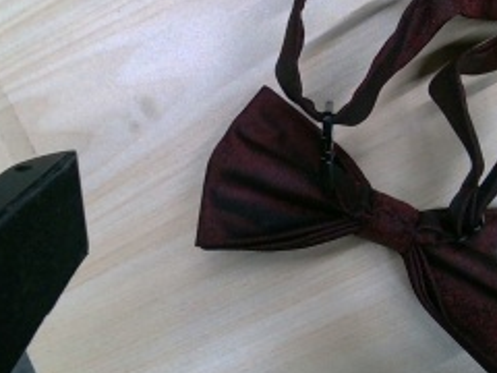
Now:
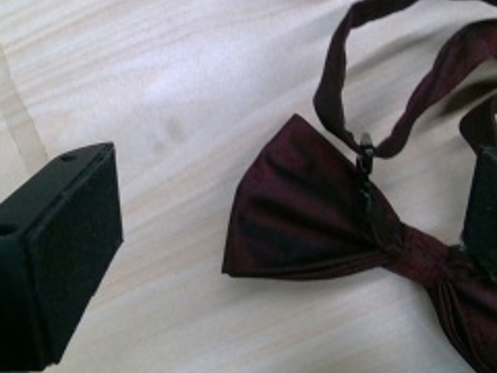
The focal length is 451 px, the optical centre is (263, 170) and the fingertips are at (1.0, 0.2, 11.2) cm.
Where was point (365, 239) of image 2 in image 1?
[332, 207]
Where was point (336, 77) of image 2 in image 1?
[294, 47]
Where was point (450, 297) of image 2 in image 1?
[420, 261]
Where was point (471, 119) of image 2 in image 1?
[437, 81]
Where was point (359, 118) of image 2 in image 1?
[329, 86]
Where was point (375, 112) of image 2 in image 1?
[346, 80]
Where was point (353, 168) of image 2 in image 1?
[322, 137]
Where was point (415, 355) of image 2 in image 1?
[393, 320]
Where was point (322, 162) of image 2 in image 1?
[292, 133]
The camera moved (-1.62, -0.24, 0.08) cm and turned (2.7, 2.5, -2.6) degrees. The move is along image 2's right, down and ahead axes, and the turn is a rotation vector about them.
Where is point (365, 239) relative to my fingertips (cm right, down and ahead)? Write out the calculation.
In image 1: (332, 207)
Lens distortion: small
With the camera's turn undone = (332, 207) rotated by (-2.7, -2.5, 2.6) degrees = (310, 231)
Disparity in x = 310 - 365 = -55 px
Pixels from centre = 310 - 263 = 47 px
Depth = (focal length * move right - pixels from centre * move ahead) / disparity = (451 * (-1.62) - 47 * 0.08) / (-55) = (-730.62 - 3.76) / (-55) = -734.38 / (-55) = 13.4 cm
Right of the camera = (x - centre x) * depth / focal length = (365 - 263) * 13.4 / 451 = 3.0 cm
Down from the camera = (y - centre y) * depth / focal length = (239 - 170) * 13.4 / 451 = 2.1 cm
From the fingertips = (right, down, depth) - fingertips = (3.0, 2.1, 13.4) - (1.0, 0.2, 11.2) = (2.0, 1.9, 2.2) cm
If I closed now, would that point be between the fingertips? no
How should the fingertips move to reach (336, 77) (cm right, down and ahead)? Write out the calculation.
In image 1: (294, 47)
Lens distortion: small
With the camera's turn undone = (294, 47) rotated by (-2.7, -2.5, 2.6) degrees = (279, 71)
Disparity in x = 279 - 336 = -57 px
Pixels from centre = 279 - 263 = 16 px
Depth = (focal length * move right - pixels from centre * move ahead) / disparity = (451 * (-1.62) - 16 * 0.08) / (-57) = (-730.62 - 1.28) / (-57) = -731.9 / (-57) = 12.8 cm
Right of the camera = (x - centre x) * depth / focal length = (336 - 263) * 12.8 / 451 = 2.1 cm
Down from the camera = (y - centre y) * depth / focal length = (77 - 170) * 12.8 / 451 = -2.6 cm
From the fingertips = (right, down, depth) - fingertips = (2.1, -2.6, 12.8) - (1.0, 0.2, 11.2) = (1.1, -2.8, 1.6) cm
If I closed now, would that point be between the fingertips? no
